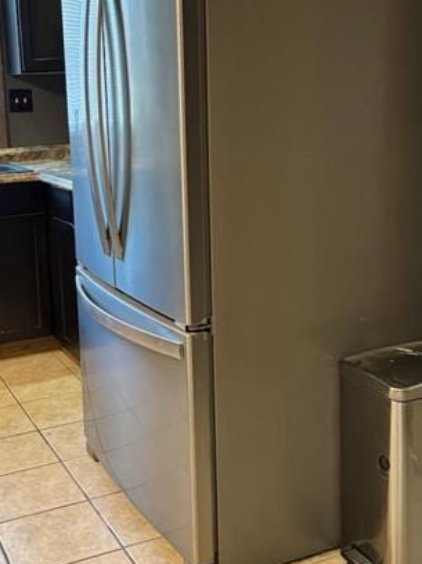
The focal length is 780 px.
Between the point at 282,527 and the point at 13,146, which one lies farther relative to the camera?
the point at 13,146

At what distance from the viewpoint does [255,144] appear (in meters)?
1.86

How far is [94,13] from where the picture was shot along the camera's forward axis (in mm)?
2127

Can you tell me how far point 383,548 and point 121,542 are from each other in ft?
2.43

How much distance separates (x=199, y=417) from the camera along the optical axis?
1.96 m

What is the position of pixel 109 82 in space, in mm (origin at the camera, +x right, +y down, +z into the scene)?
(-280, -552, 2106)

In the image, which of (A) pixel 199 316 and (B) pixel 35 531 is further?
(B) pixel 35 531

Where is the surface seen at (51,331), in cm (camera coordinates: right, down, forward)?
(-81, 25, 397)

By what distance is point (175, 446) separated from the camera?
6.78 ft

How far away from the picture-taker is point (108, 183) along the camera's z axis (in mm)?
2204

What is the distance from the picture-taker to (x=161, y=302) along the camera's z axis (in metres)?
2.01

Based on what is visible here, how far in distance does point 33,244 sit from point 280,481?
2131 millimetres

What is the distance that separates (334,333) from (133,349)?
22.3 inches

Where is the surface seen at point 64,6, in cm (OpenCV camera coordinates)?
(-47, -88, 241)

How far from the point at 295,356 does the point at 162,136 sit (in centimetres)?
66

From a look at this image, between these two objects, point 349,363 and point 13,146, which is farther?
point 13,146

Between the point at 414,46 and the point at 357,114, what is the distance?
248 millimetres

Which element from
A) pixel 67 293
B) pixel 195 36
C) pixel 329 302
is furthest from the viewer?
pixel 67 293

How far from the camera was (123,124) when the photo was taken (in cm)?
207

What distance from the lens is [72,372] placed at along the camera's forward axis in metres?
3.64

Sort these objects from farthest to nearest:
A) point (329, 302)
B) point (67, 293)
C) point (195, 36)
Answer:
1. point (67, 293)
2. point (329, 302)
3. point (195, 36)

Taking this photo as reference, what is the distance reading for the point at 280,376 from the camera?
2.03 meters

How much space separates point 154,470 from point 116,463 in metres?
0.33
